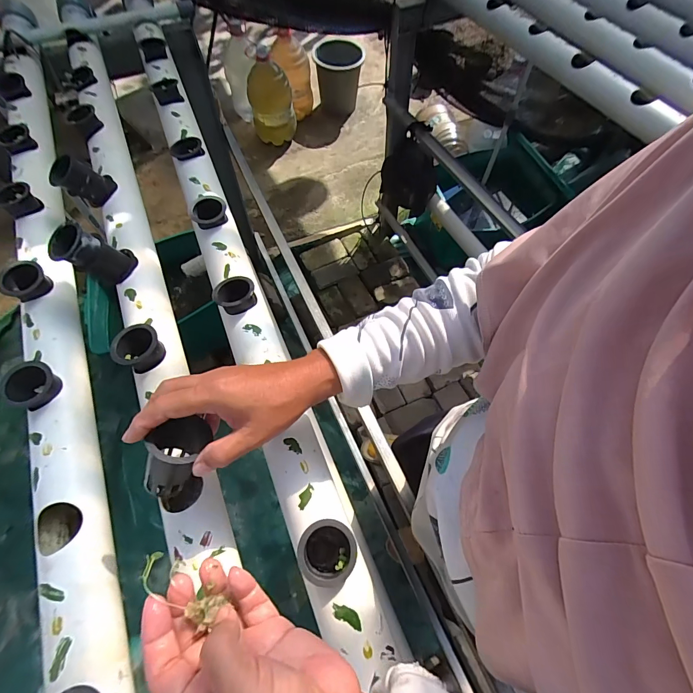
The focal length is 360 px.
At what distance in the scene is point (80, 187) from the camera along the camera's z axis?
499 millimetres

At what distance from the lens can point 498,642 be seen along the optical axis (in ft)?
0.813

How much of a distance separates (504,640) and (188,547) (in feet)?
0.880

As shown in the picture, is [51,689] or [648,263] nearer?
[648,263]

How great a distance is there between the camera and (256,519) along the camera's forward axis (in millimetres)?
1225

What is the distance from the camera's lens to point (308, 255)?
1704 mm

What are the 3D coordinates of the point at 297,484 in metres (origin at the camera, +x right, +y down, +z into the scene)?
(-0.049, 0.138, 0.357)

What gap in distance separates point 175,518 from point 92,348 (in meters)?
0.265

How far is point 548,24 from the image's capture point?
848 millimetres

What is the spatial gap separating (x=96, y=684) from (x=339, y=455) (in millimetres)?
1028

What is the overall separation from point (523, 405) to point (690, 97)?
0.898 m

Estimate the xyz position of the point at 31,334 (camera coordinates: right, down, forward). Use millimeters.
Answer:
(-378, -14, 428)

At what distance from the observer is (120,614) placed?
0.333 m

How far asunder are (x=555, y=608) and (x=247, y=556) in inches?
47.76

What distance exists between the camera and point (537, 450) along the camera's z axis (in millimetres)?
222

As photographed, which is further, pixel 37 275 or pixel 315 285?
pixel 315 285

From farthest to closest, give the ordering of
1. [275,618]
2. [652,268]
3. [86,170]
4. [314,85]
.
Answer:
[314,85] > [86,170] > [275,618] > [652,268]

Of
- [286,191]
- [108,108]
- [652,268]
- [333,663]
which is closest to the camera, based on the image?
[652,268]

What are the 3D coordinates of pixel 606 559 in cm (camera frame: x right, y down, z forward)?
(12.8, 10.5, 17.6)

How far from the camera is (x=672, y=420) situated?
0.515 ft

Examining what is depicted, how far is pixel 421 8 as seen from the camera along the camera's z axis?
1.023 metres

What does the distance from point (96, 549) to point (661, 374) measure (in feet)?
1.523
